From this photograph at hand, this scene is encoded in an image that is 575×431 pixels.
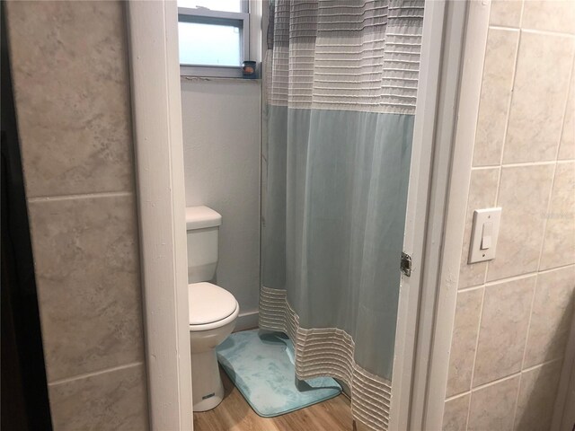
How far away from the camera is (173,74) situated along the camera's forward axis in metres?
0.65

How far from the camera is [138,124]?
25.0 inches

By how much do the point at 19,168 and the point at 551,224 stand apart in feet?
3.42

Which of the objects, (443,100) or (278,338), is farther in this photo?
(278,338)

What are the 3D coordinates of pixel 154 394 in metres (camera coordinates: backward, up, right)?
(-0.73, -0.29, -0.21)

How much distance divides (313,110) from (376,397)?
115 cm

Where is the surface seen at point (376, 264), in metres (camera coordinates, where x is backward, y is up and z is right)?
(-1.59, -0.17, 0.31)

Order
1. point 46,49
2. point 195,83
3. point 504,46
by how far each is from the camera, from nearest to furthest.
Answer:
1. point 46,49
2. point 504,46
3. point 195,83

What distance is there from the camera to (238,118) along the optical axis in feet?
7.91

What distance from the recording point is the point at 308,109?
2.04 m

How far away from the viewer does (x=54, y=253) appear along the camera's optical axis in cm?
63

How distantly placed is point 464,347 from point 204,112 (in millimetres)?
1745

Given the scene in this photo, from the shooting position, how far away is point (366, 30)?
1611mm

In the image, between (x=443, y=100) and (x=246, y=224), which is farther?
(x=246, y=224)

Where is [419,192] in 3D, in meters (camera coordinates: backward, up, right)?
(-0.94, 0.05, 0.27)

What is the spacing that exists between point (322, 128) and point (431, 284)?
1058 millimetres

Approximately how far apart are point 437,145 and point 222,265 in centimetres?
185

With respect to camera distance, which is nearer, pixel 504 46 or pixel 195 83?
pixel 504 46

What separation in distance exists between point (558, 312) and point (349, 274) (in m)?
0.90

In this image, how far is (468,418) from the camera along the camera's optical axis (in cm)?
108

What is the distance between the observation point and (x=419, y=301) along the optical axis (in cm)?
98

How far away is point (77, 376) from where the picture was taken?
0.68 meters

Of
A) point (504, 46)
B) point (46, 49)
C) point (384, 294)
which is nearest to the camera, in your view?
point (46, 49)
